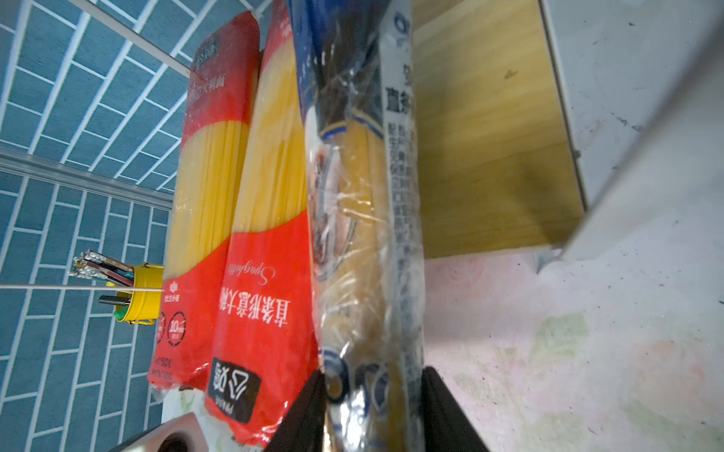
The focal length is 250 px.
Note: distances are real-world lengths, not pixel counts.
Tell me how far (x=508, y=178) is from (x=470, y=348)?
0.620ft

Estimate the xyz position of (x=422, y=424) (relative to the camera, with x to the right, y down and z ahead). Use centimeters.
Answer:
(1.8, 5.5, 7.7)

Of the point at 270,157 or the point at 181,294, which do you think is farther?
the point at 181,294

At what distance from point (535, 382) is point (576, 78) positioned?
0.258 metres

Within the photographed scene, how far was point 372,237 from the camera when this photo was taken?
74mm

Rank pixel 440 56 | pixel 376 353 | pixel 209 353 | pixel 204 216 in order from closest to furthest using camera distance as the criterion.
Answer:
pixel 376 353 → pixel 440 56 → pixel 209 353 → pixel 204 216

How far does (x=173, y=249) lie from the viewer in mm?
196

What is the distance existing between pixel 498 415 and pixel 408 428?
205mm

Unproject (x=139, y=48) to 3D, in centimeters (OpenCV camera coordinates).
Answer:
(-31.1, -23.7, 35.1)

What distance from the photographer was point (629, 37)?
0.219m

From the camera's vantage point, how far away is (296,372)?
0.118 m

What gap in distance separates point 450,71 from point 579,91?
19.0 cm

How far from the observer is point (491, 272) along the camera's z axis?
24.5 centimetres

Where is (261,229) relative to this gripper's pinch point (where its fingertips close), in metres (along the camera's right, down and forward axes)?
(-0.057, -0.052, 0.045)

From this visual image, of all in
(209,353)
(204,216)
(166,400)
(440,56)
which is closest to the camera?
(440,56)

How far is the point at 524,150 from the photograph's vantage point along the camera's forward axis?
105 mm

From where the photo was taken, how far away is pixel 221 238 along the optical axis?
17.9 cm

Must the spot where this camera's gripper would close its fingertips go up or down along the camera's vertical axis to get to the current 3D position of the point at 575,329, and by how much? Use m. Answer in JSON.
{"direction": "down", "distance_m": 0.023}

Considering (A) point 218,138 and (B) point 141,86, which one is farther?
(B) point 141,86

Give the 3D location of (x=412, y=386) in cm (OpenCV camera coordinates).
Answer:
(1.5, 4.3, 7.6)

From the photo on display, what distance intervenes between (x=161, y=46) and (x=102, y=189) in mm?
410

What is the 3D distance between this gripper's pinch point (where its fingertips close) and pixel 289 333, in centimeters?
4.5

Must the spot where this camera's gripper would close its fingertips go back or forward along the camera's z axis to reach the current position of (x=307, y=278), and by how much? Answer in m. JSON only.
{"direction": "forward", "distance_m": 0.028}

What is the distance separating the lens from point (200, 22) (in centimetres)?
33.5

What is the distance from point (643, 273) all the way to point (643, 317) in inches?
1.18

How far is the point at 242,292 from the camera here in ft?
0.444

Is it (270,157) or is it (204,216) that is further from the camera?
(204,216)
